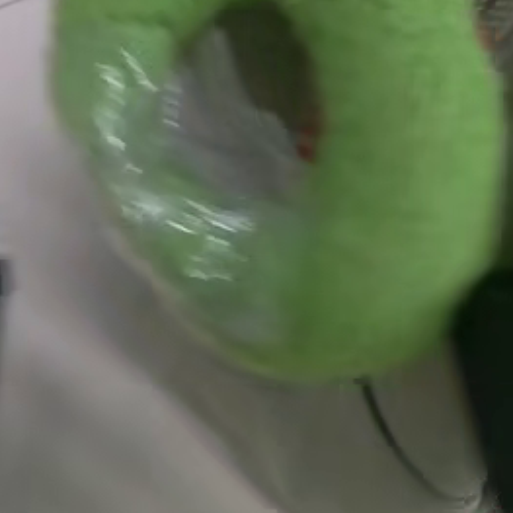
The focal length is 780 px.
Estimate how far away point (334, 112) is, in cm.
8.4
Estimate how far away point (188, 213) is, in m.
0.093
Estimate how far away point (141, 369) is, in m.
0.209
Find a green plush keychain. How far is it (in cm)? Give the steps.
Position in the image: (336, 277)
Edge pixels: (87, 160), (485, 53)
Span in pixels = sqrt((485 - 87)^2 + (160 - 53)^2) = 412 px
Actual span: about 4.6 cm
Depth = focal length * actual span / span in pixels = 780 * 4.6 / 412 = 8.7 cm
